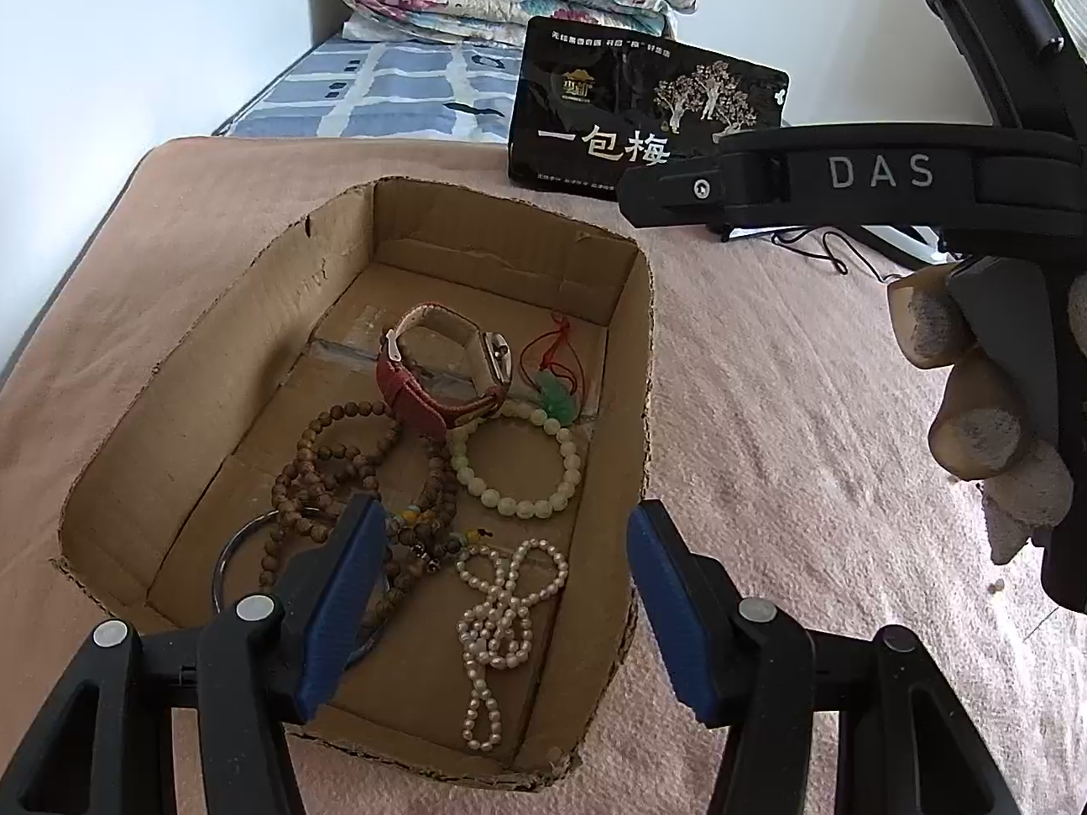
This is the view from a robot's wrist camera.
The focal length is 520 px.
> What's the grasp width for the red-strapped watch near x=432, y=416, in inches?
2.3 inches
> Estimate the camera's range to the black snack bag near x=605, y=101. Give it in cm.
37.1 centimeters
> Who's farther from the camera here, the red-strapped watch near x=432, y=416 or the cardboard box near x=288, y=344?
the cardboard box
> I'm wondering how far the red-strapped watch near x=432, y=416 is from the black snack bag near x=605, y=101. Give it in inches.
12.1 inches
